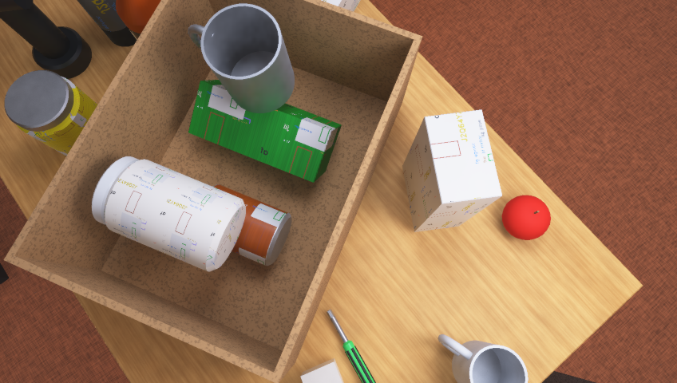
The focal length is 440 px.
Please report the distance between the lens and the jar at pixel (49, 108). 20.7 inches
how far away is the mug at pixel (247, 53) from the camera in this shot 22.4 inches
Point (335, 379) — depth? 20.8 inches
Give me the range from the camera to the box at pixel (266, 132). 22.5 inches
Could you estimate how far point (257, 148) is from the camera? 22.9 inches
Please tell me the depth of point (280, 303) as seen from the camera. 23.3 inches
Estimate depth: point (275, 251). 22.2 inches
How far back from the lens is point (517, 227)? 22.7 inches
